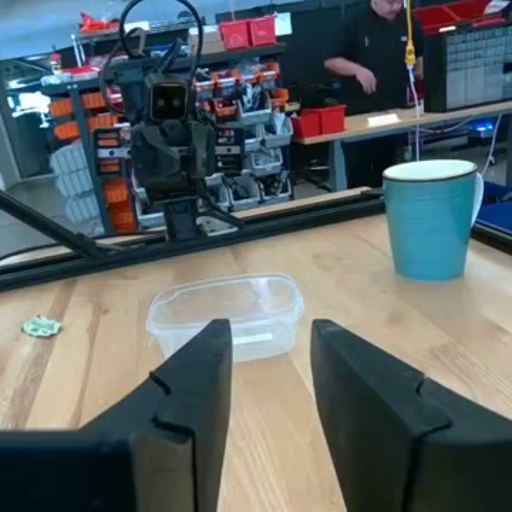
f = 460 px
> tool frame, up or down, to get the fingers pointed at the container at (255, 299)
down
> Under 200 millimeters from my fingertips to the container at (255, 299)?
no
